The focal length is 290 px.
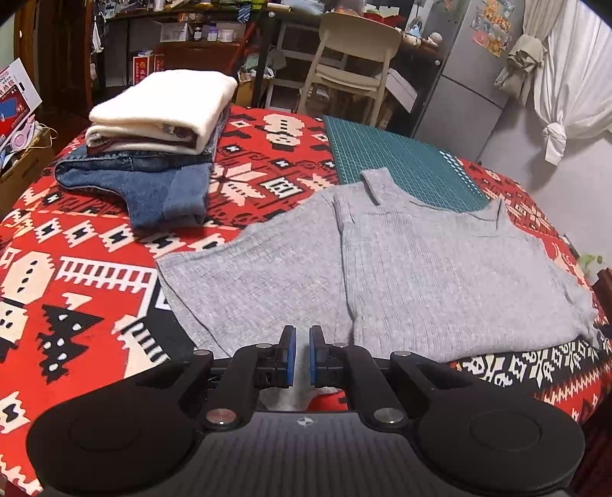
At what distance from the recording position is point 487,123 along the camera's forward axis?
4.464 feet

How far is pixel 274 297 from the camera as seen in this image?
201mm

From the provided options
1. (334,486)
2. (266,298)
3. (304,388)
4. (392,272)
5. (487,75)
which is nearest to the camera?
(334,486)

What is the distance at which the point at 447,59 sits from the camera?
1.100m

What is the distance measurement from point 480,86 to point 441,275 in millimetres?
1658

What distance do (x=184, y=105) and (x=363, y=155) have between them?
268mm

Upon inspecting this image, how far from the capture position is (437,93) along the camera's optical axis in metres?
1.268

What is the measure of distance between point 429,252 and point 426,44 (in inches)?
63.79

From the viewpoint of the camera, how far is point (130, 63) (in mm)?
1422

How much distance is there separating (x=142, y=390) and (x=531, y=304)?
38.2cm

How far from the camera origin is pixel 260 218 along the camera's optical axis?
10.27 inches

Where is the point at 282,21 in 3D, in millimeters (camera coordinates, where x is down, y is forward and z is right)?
(-1490, 1253, -143)

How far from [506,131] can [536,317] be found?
1741mm

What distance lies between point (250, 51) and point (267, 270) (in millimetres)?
1695

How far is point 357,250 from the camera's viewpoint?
0.243 meters

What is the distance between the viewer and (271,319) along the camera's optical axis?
189mm

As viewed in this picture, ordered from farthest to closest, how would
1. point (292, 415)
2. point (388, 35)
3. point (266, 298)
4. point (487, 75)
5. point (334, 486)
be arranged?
point (487, 75) > point (388, 35) > point (266, 298) > point (292, 415) > point (334, 486)

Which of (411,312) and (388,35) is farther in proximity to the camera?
(388,35)

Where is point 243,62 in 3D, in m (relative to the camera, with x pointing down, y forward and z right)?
(-1.199, 1.335, -0.368)

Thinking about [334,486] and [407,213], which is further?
[407,213]

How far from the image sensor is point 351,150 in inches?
15.95

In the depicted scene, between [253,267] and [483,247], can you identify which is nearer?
[253,267]

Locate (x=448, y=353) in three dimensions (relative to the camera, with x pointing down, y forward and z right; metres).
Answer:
(0.068, 0.195, 0.111)
